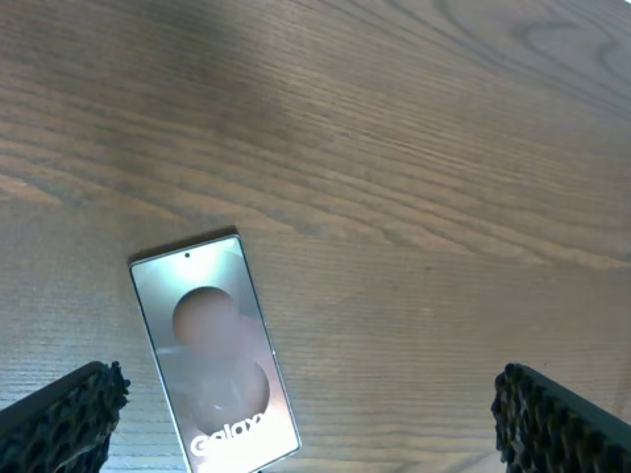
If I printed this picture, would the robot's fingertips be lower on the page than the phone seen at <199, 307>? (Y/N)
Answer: Y.
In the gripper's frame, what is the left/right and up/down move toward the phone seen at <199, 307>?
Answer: The in-plane displacement from the gripper axis to the phone seen at <199, 307> amounts to 2.9 inches to the left and 3.8 inches down.
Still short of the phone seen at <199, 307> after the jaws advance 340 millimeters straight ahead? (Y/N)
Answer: N
